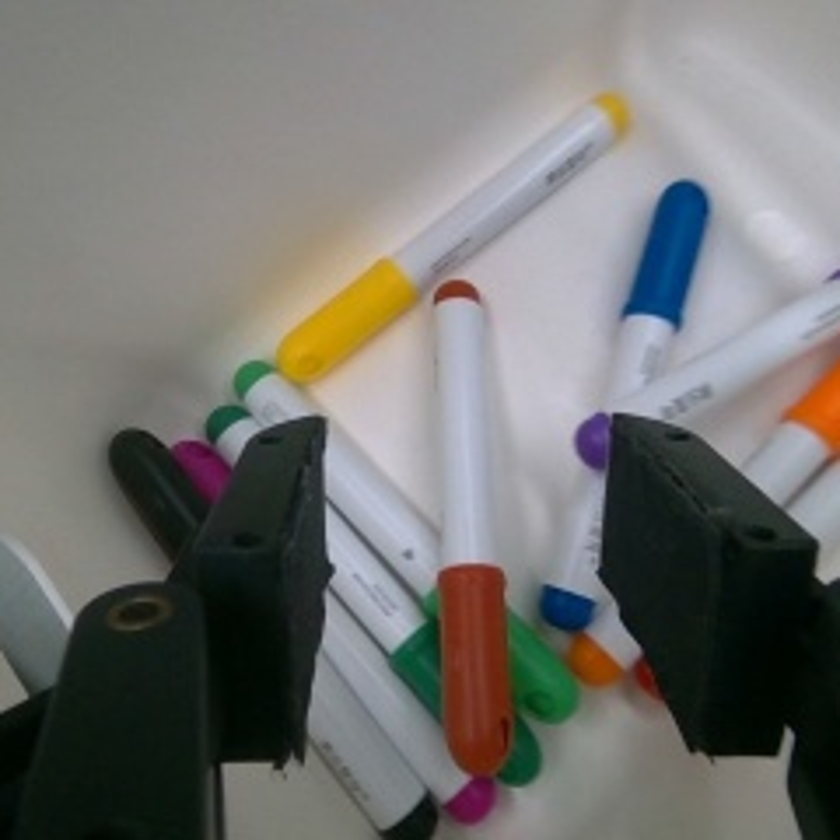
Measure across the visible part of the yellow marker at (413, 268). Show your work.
Physical size: about 13.6 cm
Edge pixels: (285, 369), (624, 103)
Size in pixels = sqrt((624 - 285)^2 + (369 - 103)^2) = 431 px
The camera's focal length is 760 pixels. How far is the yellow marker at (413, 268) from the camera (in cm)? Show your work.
Distance from the camera = focal length * physical size / size in pixels = 760 * 13.6 / 431 = 24.0 cm
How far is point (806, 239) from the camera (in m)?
0.23
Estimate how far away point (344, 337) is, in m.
0.23
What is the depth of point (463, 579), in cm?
20.4
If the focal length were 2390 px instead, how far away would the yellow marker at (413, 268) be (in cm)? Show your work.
Distance from the camera = focal length * physical size / size in pixels = 2390 * 13.6 / 431 = 75.4 cm
